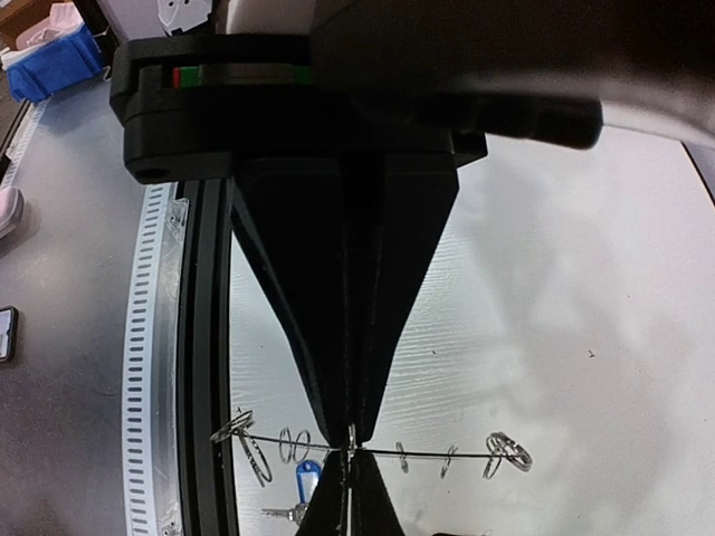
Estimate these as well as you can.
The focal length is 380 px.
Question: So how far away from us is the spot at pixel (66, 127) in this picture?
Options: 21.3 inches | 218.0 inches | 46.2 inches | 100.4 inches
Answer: 21.3 inches

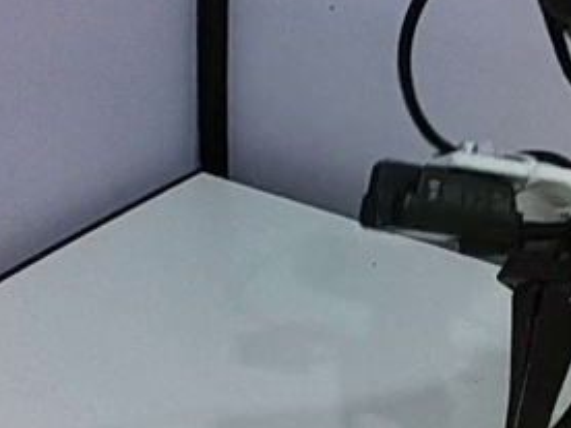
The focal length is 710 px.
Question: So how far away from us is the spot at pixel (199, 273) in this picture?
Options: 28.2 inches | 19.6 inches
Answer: 28.2 inches

